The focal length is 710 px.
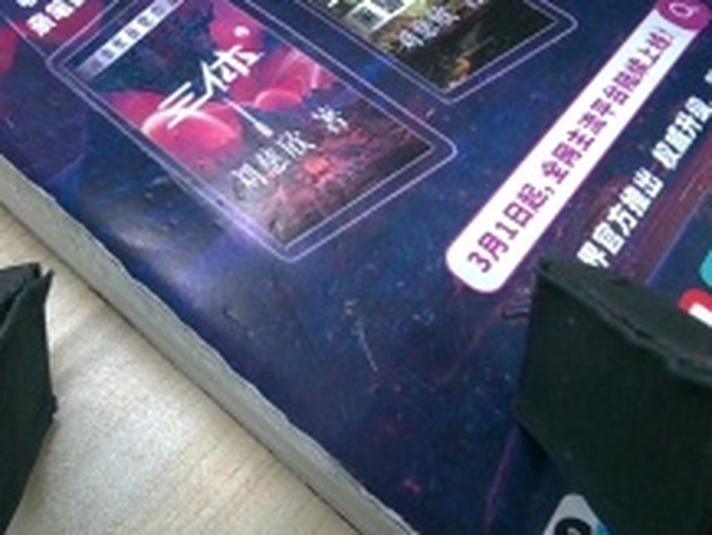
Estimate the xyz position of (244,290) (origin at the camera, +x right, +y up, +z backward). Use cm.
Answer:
(-1.7, -0.3, -10.6)

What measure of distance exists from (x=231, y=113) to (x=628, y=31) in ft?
0.29

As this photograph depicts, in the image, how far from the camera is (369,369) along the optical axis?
106mm

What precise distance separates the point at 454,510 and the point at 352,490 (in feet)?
0.04

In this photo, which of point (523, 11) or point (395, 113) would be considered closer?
point (395, 113)

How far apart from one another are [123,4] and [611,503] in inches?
4.46

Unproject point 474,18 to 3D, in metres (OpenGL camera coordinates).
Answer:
(0.023, 0.051, -0.150)

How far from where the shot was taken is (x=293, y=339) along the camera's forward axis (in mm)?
105

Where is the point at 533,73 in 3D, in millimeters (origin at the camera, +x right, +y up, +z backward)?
(34, 38, -146)

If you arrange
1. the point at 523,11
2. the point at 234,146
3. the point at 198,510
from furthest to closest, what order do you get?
the point at 523,11 > the point at 234,146 > the point at 198,510

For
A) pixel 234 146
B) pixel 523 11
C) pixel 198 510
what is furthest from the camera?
pixel 523 11

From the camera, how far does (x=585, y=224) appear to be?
13.0 cm

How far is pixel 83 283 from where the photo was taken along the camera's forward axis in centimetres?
11.0

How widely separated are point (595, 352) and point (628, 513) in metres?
0.02

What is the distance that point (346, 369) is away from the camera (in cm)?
10.5

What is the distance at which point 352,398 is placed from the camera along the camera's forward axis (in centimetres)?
10.3

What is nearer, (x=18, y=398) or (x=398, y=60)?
(x=18, y=398)

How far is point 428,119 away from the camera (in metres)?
0.13

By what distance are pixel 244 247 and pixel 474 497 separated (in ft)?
0.16

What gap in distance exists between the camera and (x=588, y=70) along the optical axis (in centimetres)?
15.0

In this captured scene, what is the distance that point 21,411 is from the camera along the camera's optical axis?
7.6cm

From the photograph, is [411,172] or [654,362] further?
[411,172]

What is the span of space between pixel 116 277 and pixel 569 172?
8.2cm
